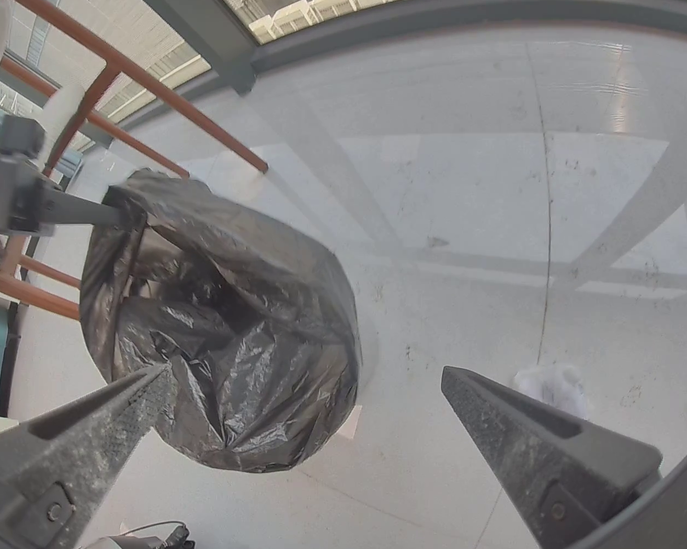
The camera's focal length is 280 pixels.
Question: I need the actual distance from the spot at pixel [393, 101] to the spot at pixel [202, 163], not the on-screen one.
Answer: 591 mm

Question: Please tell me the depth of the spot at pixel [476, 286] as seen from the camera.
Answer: 379 mm

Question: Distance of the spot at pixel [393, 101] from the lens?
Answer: 514 mm

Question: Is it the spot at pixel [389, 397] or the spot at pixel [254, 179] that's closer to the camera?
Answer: the spot at pixel [389, 397]

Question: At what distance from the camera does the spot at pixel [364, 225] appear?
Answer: 475 mm

